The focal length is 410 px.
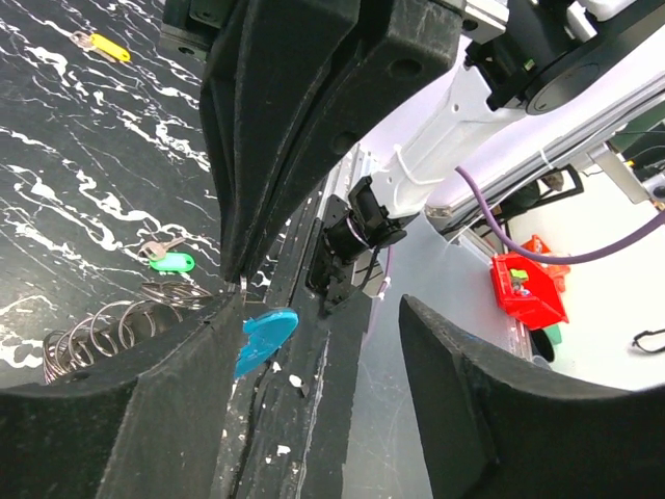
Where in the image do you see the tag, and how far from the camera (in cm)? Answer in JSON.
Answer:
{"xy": [265, 336], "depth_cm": 23.0}

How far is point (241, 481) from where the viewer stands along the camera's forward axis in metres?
0.39

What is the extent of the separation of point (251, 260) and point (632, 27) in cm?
31.0

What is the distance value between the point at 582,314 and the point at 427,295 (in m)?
2.07

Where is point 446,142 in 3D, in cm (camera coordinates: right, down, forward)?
(12.4, -11.2, 41.4)

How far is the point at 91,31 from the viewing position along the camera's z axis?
1.735 feet

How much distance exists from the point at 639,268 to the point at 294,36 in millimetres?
2773

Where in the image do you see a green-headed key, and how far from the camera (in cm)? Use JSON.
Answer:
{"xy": [171, 262], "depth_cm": 43.9}

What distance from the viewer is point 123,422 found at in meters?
0.06

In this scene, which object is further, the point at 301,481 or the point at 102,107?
the point at 102,107

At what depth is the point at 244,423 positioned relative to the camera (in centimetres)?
41.8

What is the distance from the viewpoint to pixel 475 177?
2.721 ft

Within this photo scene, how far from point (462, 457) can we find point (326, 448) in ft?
1.34

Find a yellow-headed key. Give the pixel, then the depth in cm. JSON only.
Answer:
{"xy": [104, 47], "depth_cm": 52.6}

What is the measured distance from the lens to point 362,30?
0.10 meters

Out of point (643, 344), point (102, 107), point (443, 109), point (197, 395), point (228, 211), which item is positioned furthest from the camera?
point (643, 344)

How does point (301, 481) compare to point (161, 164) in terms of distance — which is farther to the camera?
point (161, 164)

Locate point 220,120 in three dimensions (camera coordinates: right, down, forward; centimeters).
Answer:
(-3.8, -4.8, 14.8)

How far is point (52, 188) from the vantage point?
0.40m

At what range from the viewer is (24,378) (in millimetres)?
314
